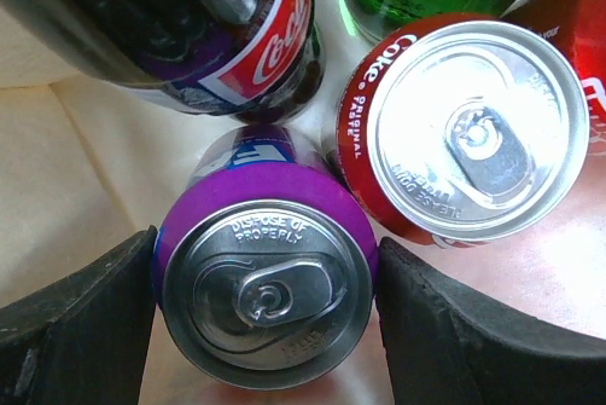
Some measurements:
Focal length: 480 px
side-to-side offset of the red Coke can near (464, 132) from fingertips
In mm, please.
Right: 49 mm

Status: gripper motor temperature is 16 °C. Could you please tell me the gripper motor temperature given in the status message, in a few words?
It is 16 °C.

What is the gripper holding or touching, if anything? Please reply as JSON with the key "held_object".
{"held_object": "purple can"}

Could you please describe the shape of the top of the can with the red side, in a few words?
Round and flat

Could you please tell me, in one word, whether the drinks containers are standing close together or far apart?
Close

